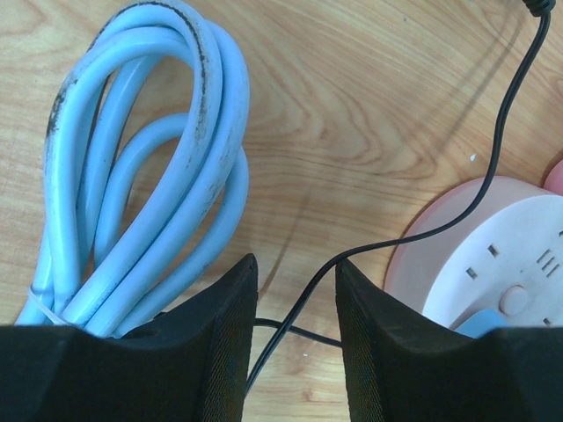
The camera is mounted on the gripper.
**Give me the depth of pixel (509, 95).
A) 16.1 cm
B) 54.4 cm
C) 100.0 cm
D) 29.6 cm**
A)

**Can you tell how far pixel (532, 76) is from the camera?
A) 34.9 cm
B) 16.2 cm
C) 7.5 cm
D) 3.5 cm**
B)

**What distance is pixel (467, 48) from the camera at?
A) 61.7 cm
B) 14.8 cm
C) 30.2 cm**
B)

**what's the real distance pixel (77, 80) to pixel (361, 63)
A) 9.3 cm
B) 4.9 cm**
A)

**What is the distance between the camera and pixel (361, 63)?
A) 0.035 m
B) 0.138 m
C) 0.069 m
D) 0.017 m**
B)

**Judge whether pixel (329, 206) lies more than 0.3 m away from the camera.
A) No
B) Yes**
A)

